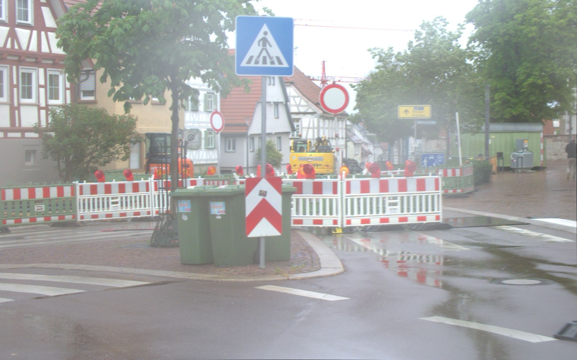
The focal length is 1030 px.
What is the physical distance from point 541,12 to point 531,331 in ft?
170

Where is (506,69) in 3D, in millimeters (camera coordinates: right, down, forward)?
(12941, -6249, 60482)

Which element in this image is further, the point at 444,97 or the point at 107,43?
the point at 444,97

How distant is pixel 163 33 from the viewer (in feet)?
53.4

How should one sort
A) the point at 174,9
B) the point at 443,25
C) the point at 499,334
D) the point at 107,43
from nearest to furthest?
the point at 499,334
the point at 107,43
the point at 174,9
the point at 443,25

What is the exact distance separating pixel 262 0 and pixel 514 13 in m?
44.9

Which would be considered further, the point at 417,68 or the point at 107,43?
the point at 417,68

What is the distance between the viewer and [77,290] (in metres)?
12.1

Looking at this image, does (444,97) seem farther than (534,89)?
No

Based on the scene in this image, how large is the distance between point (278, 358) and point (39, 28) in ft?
99.8

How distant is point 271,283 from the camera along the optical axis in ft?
66.1

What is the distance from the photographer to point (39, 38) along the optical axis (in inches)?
1424

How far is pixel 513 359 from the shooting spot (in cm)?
774

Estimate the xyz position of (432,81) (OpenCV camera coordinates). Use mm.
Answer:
(5860, -3793, 41375)

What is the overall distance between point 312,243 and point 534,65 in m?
47.8

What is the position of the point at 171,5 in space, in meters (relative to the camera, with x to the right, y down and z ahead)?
(-1.88, -2.77, 16.78)

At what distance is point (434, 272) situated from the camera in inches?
803

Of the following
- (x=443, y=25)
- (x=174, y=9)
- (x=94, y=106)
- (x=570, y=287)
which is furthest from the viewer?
(x=443, y=25)

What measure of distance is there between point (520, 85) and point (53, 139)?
108 feet

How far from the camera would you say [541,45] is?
58848mm

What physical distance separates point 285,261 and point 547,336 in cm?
1221

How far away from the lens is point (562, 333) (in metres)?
7.98

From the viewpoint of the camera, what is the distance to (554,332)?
26.4 ft
